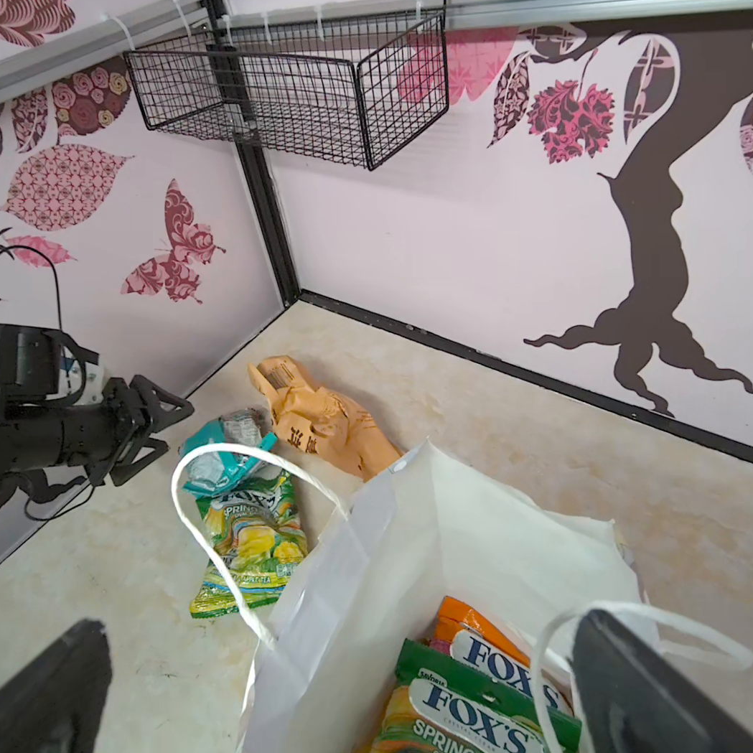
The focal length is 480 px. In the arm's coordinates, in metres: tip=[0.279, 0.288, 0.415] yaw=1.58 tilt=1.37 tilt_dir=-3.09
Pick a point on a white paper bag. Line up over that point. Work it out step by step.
White paper bag: at (387, 552)
Going straight down, the gripper lands: below the image
Error right in the image: about -0.003 m
Error up in the image: about 0.139 m
Image right, in the arm's axes = (cos(yaw), sin(yaw)) = (cos(1.58), sin(1.58)) = (-0.009, 1.000)
Image up, in the arm's axes = (-sin(yaw), cos(yaw)) = (-1.000, -0.009)
Move = error right * image right + error up * image up = -0.003 * (-0.009, 1.000) + 0.139 * (-1.000, -0.009) = (-0.139, -0.004) m
Goal = tip + move = (0.279, 0.288) + (-0.139, -0.004) = (0.140, 0.284) m
Length of the move = sqrt((-0.139)^2 + (-0.004)^2) = 0.139 m
Lined up before the move (within 0.02 m)? 0.139 >= 0.02, so no
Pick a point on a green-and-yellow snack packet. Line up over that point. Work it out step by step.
Green-and-yellow snack packet: at (461, 739)
Going straight down, the gripper lands: below the image
Error right in the image: about 0.031 m
Error up in the image: about 0.071 m
Image right, in the arm's axes = (cos(yaw), sin(yaw)) = (cos(1.58), sin(1.58)) = (-0.009, 1.000)
Image up, in the arm's axes = (-sin(yaw), cos(yaw)) = (-1.000, -0.009)
Move = error right * image right + error up * image up = 0.031 * (-0.009, 1.000) + 0.071 * (-1.000, -0.009) = (-0.071, 0.030) m
Goal = tip + move = (0.279, 0.288) + (-0.071, 0.030) = (0.208, 0.318) m
Length of the move = sqrt((-0.071)^2 + 0.030^2) = 0.077 m
Lined up before the move (within 0.02 m)? 0.077 >= 0.02, so no
